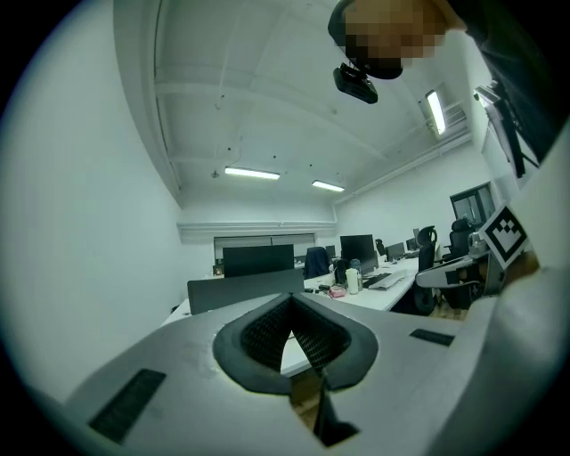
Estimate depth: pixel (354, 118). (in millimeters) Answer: 2079 mm
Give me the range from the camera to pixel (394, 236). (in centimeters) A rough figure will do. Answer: 316 cm
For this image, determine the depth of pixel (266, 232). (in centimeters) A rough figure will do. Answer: 400 cm
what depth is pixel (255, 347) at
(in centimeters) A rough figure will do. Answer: 6 cm
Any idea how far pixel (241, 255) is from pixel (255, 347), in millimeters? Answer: 989 mm
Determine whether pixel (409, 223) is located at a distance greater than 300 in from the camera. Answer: Nope
